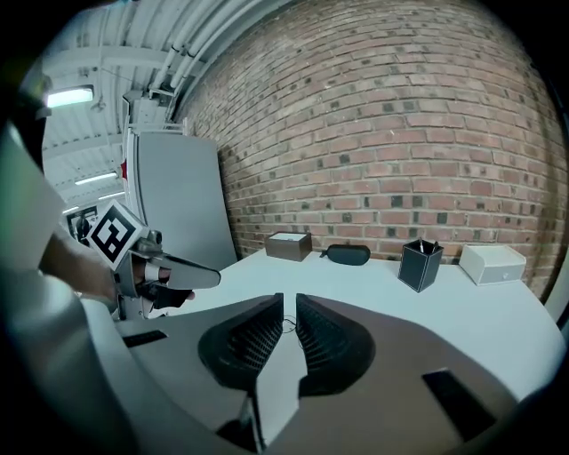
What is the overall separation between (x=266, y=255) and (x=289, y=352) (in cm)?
49.0

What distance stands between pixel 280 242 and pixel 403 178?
54.6 centimetres

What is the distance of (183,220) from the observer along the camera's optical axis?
63.7 cm

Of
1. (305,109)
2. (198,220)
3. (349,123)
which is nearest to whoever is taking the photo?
(349,123)

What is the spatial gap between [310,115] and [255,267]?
710 millimetres

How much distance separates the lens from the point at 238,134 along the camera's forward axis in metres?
0.720

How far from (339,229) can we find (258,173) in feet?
1.718

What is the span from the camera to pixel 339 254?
0.485 metres

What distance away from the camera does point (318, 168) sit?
0.532 metres

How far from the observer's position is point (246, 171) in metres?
0.763

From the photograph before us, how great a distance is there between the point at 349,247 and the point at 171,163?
3.147 feet

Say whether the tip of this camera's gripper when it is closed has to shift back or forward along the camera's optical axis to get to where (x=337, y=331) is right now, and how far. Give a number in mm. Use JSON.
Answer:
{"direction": "back", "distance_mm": 48}

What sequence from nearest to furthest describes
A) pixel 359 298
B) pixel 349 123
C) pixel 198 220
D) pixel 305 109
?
pixel 359 298 → pixel 349 123 → pixel 305 109 → pixel 198 220

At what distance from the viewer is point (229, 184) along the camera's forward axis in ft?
2.898

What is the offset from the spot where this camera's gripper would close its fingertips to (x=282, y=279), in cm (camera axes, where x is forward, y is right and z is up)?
(35.7, -1.2, -13.1)

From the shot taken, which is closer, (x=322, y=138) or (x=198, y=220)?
(x=322, y=138)

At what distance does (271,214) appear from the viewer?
745mm

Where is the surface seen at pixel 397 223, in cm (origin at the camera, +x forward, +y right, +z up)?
(42.0, 41.2, 1.8)

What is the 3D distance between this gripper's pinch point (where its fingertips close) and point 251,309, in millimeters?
32

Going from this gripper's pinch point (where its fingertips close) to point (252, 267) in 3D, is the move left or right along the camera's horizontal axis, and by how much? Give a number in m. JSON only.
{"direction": "left", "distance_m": 0.148}

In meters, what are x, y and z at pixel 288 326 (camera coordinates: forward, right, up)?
(0.276, 0.002, -0.232)

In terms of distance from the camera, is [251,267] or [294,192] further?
[294,192]

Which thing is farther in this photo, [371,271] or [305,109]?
[305,109]

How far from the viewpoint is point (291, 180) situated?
2.035 ft

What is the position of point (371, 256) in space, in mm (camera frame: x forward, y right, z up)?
(506, 351, -119)

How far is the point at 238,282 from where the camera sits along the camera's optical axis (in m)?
0.476

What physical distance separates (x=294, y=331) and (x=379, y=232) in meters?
0.457
